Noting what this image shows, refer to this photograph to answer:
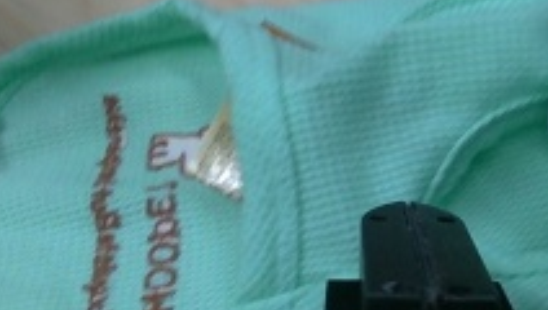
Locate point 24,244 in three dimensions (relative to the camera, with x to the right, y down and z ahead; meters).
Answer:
(-0.075, 0.028, 0.181)

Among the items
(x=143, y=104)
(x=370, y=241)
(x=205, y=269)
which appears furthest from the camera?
(x=143, y=104)

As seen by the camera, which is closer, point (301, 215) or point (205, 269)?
point (301, 215)

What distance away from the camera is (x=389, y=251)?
83mm

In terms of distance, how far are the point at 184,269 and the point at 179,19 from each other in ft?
0.286

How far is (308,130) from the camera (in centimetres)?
11.9

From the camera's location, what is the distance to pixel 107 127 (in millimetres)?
203

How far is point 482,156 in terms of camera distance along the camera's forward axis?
0.132 meters

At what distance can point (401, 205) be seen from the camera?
4.00 inches

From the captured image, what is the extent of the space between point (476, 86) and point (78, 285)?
123 mm

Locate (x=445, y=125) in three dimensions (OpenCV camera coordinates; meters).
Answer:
(0.037, -0.006, 0.117)

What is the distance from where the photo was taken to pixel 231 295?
15.5 cm

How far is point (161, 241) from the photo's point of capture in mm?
171

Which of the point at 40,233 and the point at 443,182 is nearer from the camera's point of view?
the point at 443,182

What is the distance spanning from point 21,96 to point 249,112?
0.411ft

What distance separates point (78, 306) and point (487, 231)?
4.50 inches

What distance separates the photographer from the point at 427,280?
74 mm

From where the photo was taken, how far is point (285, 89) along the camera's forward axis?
4.85 inches

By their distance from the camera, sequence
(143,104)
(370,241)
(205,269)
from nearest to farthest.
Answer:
1. (370,241)
2. (205,269)
3. (143,104)

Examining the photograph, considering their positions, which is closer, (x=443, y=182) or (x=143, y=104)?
(x=443, y=182)

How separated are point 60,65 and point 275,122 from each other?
0.125 meters

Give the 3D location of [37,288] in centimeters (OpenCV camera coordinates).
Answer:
(-6.8, 3.9, 17.0)

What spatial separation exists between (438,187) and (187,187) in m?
0.084
